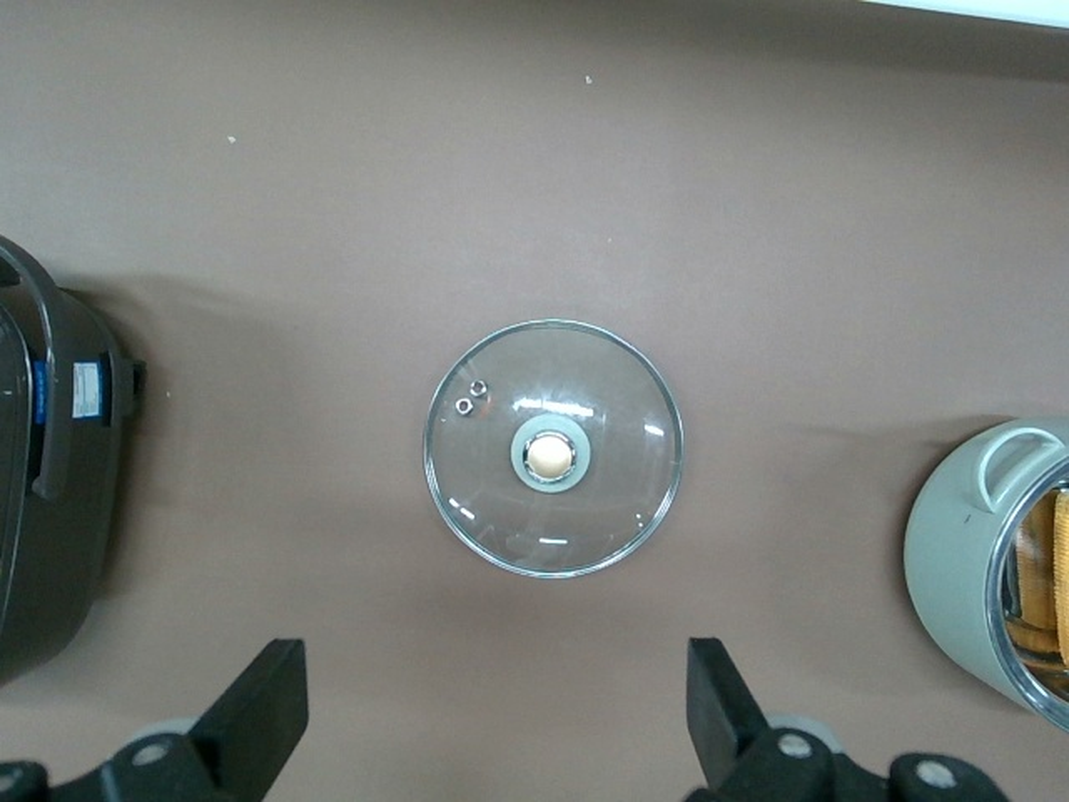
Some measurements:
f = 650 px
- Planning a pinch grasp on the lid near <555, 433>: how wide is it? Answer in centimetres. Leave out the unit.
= 24.0
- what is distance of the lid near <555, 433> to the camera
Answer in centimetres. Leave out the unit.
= 59.2
